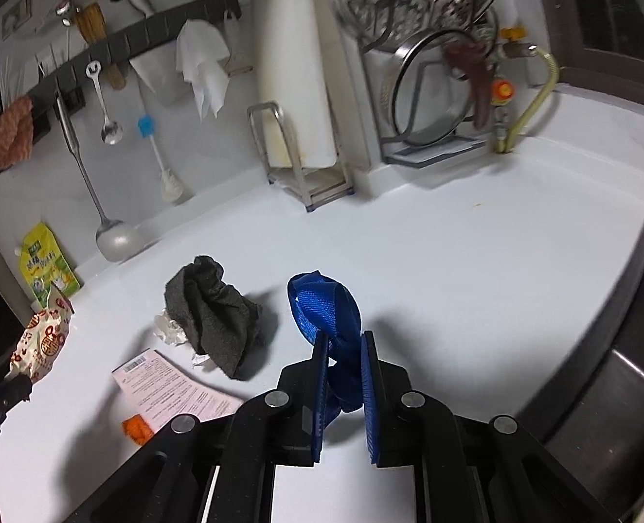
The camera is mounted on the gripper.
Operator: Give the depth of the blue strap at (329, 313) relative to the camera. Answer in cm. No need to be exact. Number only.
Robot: 12
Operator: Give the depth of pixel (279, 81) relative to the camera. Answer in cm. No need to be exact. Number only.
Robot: 37
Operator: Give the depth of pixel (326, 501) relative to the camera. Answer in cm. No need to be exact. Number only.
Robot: 13
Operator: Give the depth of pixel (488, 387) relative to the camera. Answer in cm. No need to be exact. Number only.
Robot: 16
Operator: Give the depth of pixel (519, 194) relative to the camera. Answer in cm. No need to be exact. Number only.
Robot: 34
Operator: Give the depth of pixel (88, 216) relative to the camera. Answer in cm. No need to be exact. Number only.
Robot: 47
